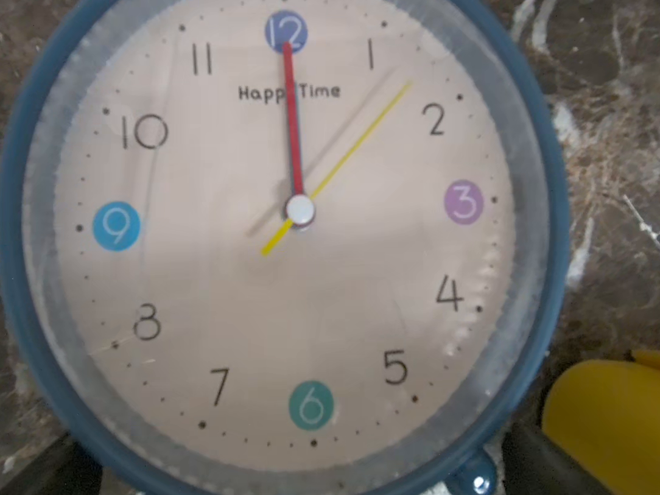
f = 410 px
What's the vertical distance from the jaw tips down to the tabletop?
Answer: 2.6 cm.
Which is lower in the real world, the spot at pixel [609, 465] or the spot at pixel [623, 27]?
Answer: The spot at pixel [623, 27].
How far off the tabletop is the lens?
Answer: 12.4 cm.
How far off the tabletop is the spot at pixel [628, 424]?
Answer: 2.6 cm.
